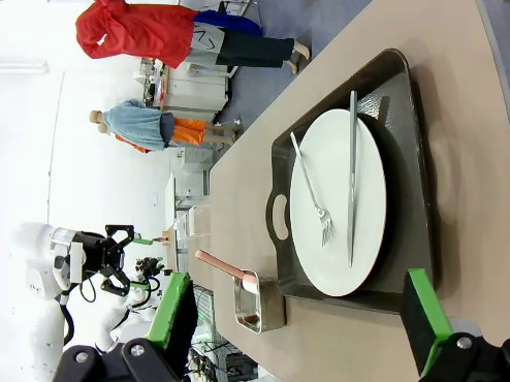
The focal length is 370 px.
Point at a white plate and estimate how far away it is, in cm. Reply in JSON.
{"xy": [324, 144], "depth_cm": 55.0}
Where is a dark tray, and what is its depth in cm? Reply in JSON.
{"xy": [389, 99], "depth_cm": 44.0}
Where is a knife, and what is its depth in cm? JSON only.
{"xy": [352, 97], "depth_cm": 46.0}
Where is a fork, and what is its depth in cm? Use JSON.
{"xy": [324, 218], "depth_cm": 54.6}
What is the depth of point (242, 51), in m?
2.285
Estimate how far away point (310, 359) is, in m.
0.602
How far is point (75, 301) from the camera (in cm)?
390.3
